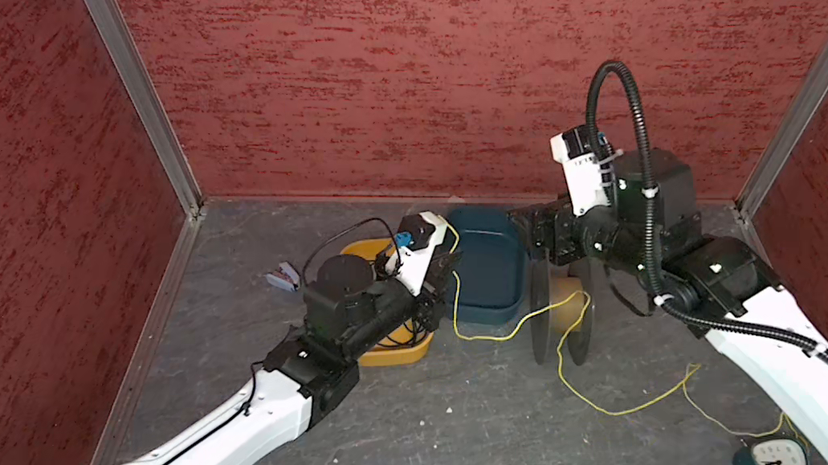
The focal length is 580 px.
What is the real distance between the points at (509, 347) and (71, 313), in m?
0.692
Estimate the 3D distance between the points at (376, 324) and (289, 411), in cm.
14.3
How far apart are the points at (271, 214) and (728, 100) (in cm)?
92.1
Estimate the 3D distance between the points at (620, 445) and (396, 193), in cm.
68.6
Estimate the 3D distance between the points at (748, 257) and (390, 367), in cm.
62.5
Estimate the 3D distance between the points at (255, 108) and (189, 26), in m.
0.176
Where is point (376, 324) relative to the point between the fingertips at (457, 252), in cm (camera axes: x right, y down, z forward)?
-9.3, 8.2, -10.3
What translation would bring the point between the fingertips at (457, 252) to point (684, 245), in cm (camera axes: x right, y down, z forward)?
20.6, -0.5, -21.8
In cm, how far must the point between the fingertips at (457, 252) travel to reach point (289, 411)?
30.4
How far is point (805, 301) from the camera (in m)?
1.096
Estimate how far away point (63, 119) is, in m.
0.861
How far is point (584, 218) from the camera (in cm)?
62.4
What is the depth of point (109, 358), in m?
0.992
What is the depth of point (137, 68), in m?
1.012
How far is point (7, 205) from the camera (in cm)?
75.0
